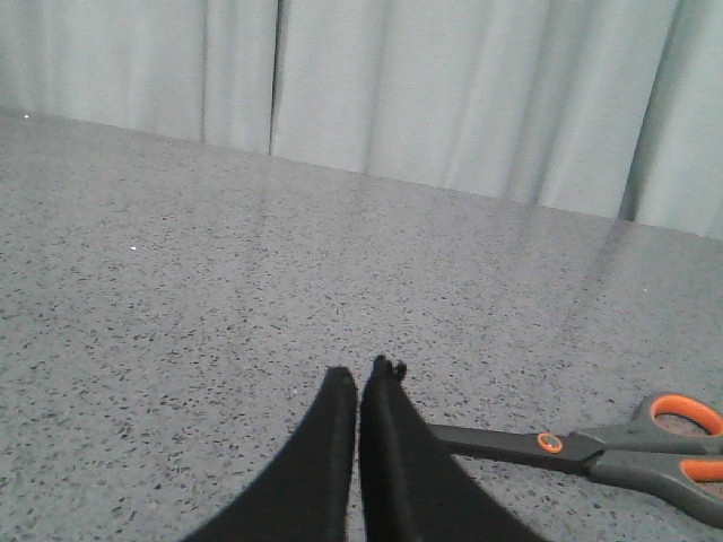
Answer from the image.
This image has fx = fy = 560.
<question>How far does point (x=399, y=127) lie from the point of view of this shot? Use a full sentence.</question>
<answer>Seen from the camera, point (x=399, y=127) lies at a depth of 593mm.</answer>
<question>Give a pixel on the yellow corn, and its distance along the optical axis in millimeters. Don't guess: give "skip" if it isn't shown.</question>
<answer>skip</answer>
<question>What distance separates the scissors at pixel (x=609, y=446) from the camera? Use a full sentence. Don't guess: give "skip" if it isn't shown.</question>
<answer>The camera depth at the scissors at pixel (x=609, y=446) is 248mm.</answer>
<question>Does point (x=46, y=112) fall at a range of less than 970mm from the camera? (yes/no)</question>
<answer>yes</answer>
